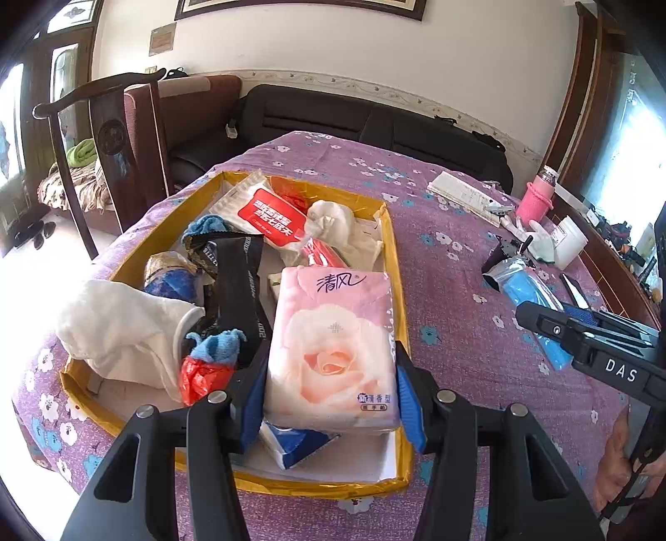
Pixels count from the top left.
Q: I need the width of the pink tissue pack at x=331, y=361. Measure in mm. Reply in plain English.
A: To grasp the pink tissue pack at x=331, y=361, the gripper must open about 51 mm.
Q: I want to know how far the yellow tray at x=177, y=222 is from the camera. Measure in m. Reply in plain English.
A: The camera sees the yellow tray at x=177, y=222 at a depth of 0.232 m.
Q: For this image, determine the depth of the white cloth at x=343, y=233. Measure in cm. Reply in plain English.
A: The camera sees the white cloth at x=343, y=233 at a depth of 27.1 cm.
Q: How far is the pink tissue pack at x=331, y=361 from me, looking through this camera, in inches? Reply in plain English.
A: The range from the camera to the pink tissue pack at x=331, y=361 is 3.8 in.
